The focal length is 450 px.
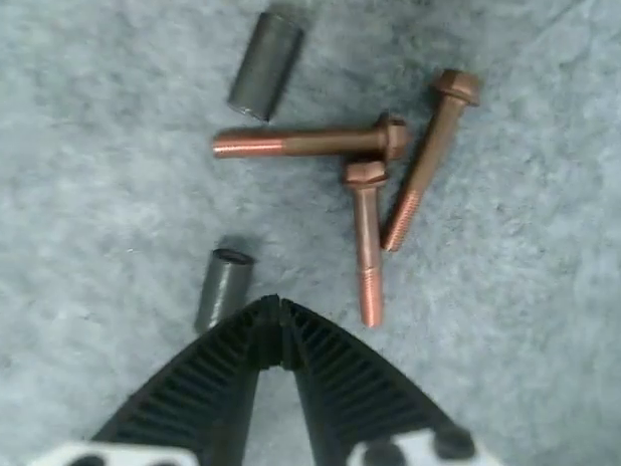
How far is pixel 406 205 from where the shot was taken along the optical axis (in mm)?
186

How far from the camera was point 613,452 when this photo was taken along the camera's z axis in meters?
0.25

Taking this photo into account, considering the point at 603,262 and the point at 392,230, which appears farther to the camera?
the point at 603,262

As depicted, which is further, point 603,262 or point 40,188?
point 603,262

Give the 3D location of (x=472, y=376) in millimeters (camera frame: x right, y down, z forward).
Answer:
(79, 70, 222)

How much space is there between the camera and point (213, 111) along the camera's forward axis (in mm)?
175

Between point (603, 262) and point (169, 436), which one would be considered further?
point (603, 262)

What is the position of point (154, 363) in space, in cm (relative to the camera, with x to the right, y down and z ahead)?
(-6.9, 5.7, 20.0)

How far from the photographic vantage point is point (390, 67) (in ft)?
0.59

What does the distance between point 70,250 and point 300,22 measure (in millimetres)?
127

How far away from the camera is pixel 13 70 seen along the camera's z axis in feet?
0.53

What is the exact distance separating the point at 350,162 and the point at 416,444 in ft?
0.41

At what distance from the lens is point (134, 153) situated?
175 mm

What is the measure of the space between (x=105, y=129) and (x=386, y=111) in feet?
0.36

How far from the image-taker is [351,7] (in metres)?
0.17

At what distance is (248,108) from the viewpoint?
0.16 m

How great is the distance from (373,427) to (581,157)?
16.9 centimetres

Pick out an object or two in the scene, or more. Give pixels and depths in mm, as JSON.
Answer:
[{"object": "dark sleeve", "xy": [224, 287], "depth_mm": 178}]
